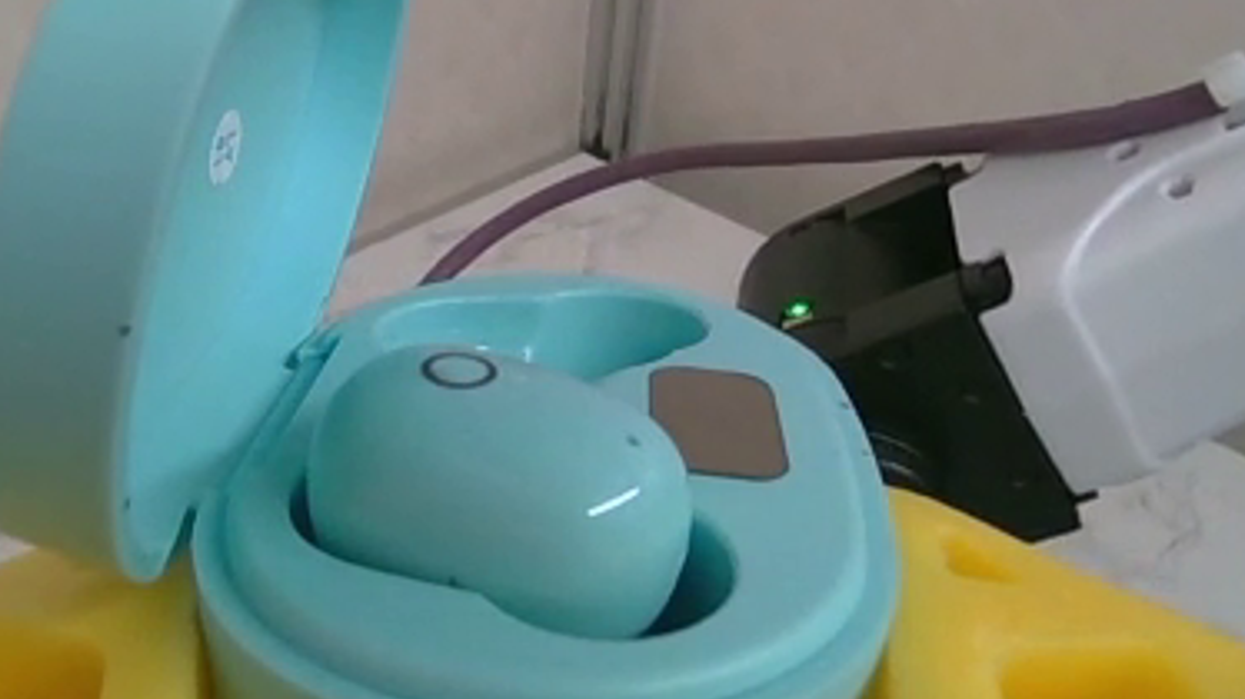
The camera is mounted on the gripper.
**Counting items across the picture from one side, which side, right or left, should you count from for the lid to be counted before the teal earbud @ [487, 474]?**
left

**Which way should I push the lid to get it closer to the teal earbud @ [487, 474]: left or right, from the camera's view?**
right

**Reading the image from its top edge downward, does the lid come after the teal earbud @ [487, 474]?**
no

